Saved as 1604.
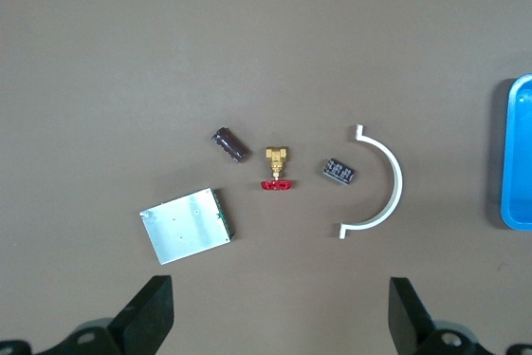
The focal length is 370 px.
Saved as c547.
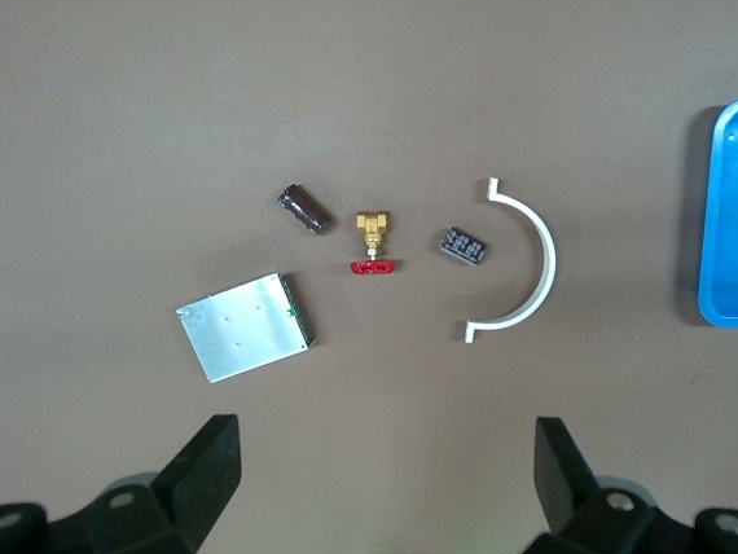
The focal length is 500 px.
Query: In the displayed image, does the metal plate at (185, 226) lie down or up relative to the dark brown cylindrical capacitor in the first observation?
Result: down
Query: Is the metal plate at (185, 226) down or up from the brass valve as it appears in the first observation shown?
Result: down
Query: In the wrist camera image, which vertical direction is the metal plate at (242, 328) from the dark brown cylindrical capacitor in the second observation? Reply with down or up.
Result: down
